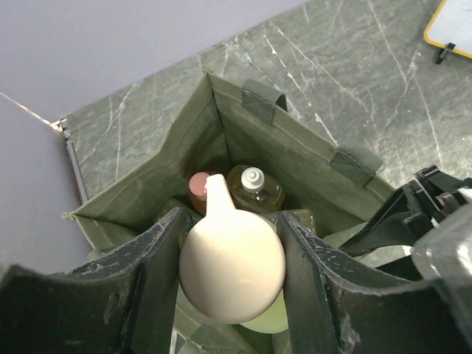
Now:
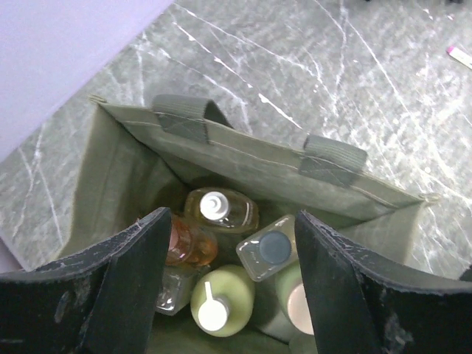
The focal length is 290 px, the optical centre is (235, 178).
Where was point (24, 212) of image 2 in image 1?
[96, 147]
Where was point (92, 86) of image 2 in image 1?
[181, 66]
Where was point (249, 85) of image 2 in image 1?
[309, 104]
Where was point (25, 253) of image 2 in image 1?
[86, 178]
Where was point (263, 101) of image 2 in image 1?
[317, 120]
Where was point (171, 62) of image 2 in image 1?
[251, 66]
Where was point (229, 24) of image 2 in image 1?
[309, 50]
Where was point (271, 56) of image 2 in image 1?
[336, 85]
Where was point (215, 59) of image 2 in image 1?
[288, 74]
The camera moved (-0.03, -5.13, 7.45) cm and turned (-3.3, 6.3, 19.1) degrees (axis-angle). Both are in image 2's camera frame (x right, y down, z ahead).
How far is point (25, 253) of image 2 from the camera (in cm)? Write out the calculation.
Match in image 1: (86, 178)
Lens distortion: small
With the camera's turn undone = (86, 178) rotated by (3.3, -6.3, -19.1) degrees = (50, 218)
Shift in y = 218 - 253 = -35 px
Pixels from centre = 218 - 178 = 40 px
Depth = (focal length * move down - pixels from centre * move ahead) / shift = (290 * (-5.13) - 40 * 7.45) / (-35) = (-1487.7 - 298) / (-35) = -1785.7 / (-35) = 51.0 cm
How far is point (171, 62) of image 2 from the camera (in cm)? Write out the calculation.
Match in image 1: (251, 66)
Lens distortion: small
With the camera's turn undone = (251, 66) rotated by (3.3, -6.3, -19.1) degrees = (178, 52)
Shift in y = 52 - 62 = -10 px
Pixels from centre = 52 - 178 = -126 px
Depth = (focal length * move down - pixels from centre * move ahead) / shift = (290 * (-5.13) - (-126) * 7.45) / (-10) = (-1487.7 - (-938.7)) / (-10) = -549 / (-10) = 54.9 cm
